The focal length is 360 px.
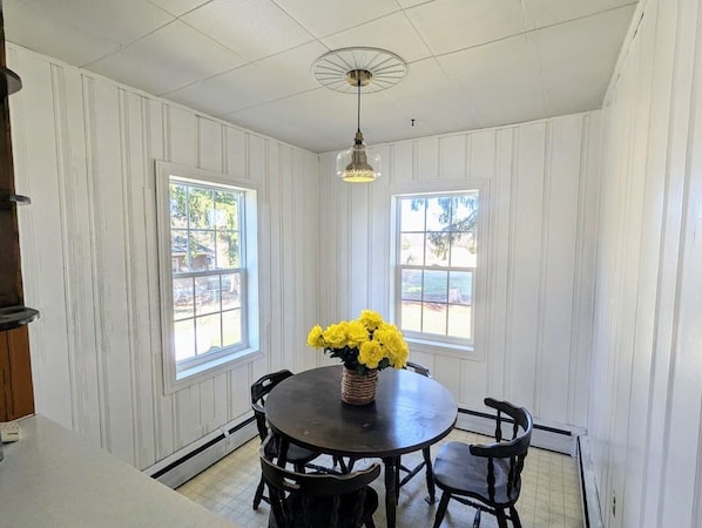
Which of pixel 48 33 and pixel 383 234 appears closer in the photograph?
pixel 48 33

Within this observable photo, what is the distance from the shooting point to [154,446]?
7.81ft

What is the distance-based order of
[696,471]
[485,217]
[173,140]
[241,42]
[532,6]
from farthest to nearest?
[485,217], [173,140], [241,42], [532,6], [696,471]

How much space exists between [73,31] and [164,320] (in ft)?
5.36

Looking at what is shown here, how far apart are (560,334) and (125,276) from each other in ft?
10.1

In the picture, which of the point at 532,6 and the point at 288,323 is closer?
the point at 532,6

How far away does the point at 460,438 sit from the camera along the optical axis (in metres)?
3.02

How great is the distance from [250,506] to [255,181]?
2.38 meters

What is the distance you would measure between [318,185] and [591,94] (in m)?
2.45

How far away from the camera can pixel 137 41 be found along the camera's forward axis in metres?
1.71

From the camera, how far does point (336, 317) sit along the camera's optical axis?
12.5 ft

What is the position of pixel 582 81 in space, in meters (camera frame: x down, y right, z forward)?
(-1.06, 1.35, 2.09)

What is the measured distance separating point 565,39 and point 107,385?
9.99ft

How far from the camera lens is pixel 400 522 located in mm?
2078

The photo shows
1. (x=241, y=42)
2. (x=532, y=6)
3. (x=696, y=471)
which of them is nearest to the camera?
(x=696, y=471)

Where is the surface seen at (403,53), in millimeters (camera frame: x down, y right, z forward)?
(-1034, 257, 1783)

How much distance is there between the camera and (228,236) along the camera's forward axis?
3024mm

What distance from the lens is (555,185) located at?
9.00 ft

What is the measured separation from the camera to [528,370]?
2899mm

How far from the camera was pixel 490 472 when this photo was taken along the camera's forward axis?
1668mm

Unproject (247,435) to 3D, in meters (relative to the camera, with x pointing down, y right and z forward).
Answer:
(1.44, -0.87, 3.00)

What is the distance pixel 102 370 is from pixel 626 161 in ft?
9.73

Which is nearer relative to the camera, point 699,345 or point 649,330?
point 699,345
